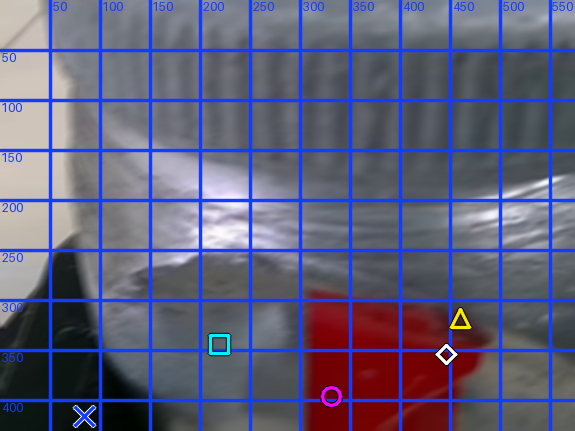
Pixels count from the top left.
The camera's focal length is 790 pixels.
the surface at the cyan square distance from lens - 6 centimetres
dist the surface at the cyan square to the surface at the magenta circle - 1 centimetre
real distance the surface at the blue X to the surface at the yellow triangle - 3 centimetres
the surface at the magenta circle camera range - 6 centimetres
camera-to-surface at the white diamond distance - 6 centimetres
